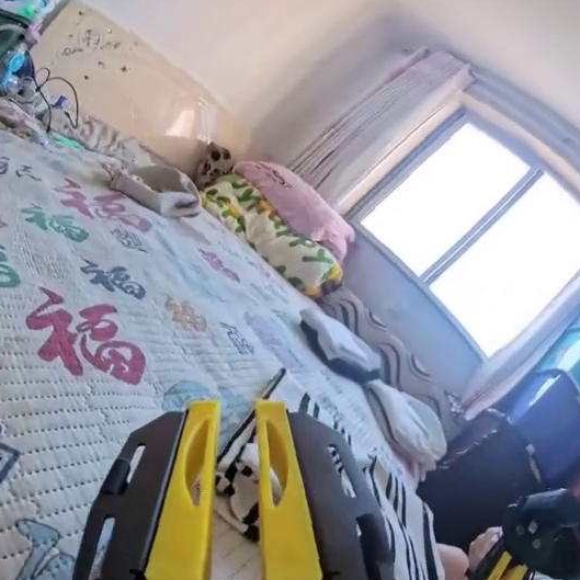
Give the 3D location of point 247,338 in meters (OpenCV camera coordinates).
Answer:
(-0.075, 0.083, 0.538)

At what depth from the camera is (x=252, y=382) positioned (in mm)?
427

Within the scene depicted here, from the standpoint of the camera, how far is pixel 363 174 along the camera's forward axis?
2.395m

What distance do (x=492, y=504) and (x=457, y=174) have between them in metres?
2.360

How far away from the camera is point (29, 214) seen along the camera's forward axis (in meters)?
0.361

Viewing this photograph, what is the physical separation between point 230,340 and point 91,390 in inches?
11.10

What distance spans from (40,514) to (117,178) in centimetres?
80.0

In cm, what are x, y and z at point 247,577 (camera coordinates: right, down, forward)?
(-2.3, 19.6, 14.8)

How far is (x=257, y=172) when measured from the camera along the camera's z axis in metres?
2.059

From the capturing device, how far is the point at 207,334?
43.4cm

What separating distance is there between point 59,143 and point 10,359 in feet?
3.390

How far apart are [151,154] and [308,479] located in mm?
2350

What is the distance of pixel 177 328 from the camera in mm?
390

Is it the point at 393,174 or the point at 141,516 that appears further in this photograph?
the point at 393,174

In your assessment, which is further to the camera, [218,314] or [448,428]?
[448,428]

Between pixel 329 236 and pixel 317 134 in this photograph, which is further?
pixel 317 134

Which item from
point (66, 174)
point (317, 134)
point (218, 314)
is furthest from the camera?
point (317, 134)

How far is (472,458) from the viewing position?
3.540 feet

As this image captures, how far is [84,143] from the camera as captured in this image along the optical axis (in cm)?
104.3

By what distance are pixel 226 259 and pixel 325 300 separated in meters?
1.039

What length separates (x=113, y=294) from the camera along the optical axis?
0.342 m

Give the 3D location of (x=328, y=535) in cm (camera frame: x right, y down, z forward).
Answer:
(1.2, 5.6, 5.7)

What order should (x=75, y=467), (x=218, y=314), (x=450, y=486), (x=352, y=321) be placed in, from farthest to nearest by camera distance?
(x=352, y=321) > (x=450, y=486) > (x=218, y=314) > (x=75, y=467)
